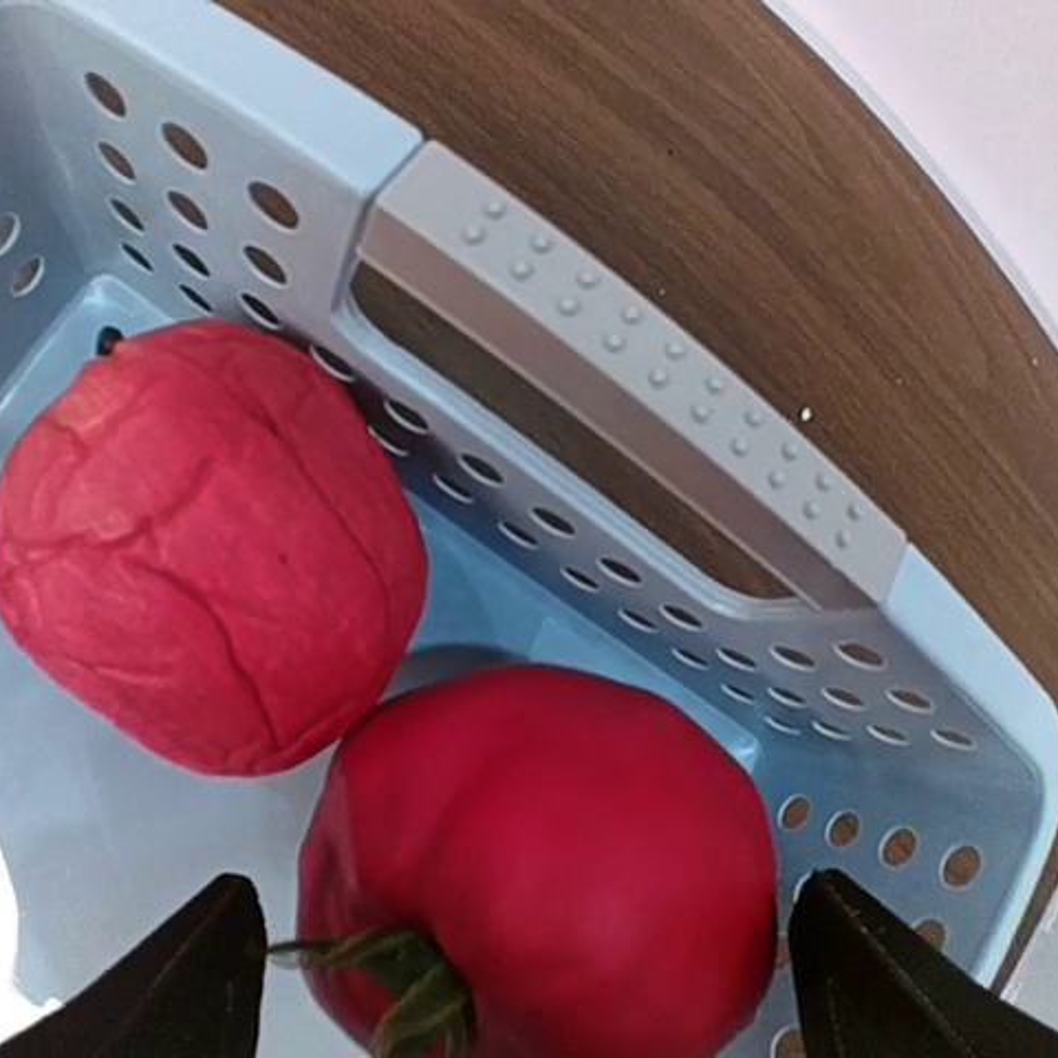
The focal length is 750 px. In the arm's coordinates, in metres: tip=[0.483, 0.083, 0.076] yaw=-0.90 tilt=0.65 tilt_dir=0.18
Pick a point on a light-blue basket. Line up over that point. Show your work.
Light-blue basket: at (34, 175)
Going straight down, the gripper lands at: (529, 924)
Error right in the picture ≈ -0.078 m
Error up in the picture ≈ 0.109 m
Picture right, in the arm's axes = (cos(yaw), sin(yaw)) = (cos(-0.90), sin(-0.90)) = (0.622, -0.783)
Picture up, in the arm's axes = (-sin(yaw), cos(yaw)) = (0.783, 0.622)
Move = error right × picture right + error up × picture up = -0.078 × (0.622, -0.783) + 0.109 × (0.783, 0.622) = (0.037, 0.129) m
Target = tip + move = (0.483, 0.083) + (0.037, 0.129) = (0.520, 0.212) m
Length of the move = √(0.037² + 0.129²) = 0.134 m
Lined up already (within 0.02 m)? 0.134 ≥ 0.02, so no
